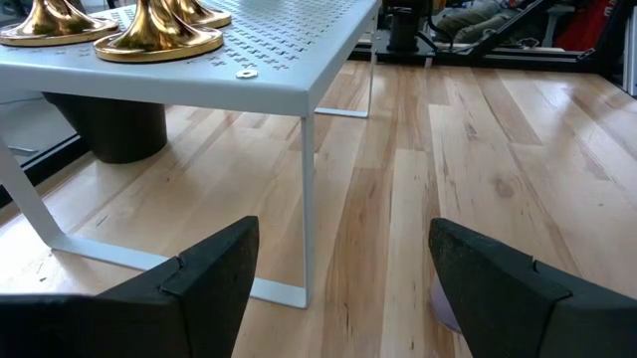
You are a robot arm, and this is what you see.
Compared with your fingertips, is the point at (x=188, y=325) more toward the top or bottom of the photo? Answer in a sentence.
The point at (x=188, y=325) is closer to the bottom edge than the fingertips.
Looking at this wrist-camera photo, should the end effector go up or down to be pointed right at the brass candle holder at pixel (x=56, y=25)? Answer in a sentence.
To point straight at the brass candle holder at pixel (x=56, y=25), the robot's hand shifts in its camera picture up.
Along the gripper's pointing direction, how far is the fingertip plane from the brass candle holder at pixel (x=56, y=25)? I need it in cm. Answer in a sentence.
The along-axis distance from the fingertips to the brass candle holder at pixel (x=56, y=25) works out to 11.9 centimetres.
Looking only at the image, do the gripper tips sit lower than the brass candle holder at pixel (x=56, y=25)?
Yes.
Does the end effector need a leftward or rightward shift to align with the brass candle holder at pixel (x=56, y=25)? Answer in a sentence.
Relative to the end effector, the brass candle holder at pixel (x=56, y=25) falls on the left.
